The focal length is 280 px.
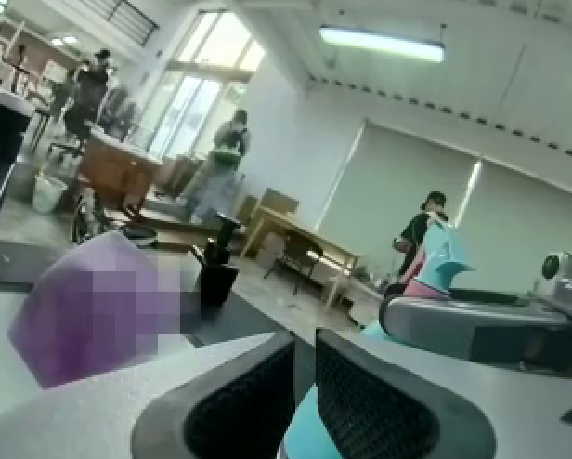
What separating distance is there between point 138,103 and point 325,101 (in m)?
3.230

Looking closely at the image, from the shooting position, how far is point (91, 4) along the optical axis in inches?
128.83

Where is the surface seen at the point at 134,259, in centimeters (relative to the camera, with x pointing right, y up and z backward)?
(-22.6, -4.8, -39.8)

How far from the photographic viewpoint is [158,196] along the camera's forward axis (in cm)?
321.1

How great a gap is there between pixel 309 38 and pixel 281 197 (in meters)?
2.070

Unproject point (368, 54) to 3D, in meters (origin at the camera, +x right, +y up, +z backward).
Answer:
(0.935, 1.969, -2.728)

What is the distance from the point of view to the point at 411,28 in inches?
78.87

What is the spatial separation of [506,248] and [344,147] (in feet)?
8.087

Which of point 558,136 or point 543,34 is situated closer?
point 543,34

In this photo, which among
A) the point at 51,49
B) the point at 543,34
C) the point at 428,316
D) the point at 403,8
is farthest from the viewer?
the point at 51,49

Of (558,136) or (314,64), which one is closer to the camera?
(558,136)

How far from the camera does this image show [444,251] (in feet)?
0.577

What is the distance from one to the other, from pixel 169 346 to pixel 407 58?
321.9 centimetres

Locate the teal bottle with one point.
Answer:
(322, 452)

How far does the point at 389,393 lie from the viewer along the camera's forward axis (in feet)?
0.234

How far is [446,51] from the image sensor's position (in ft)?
6.788

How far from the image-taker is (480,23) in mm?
1468

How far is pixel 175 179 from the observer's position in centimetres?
371.6
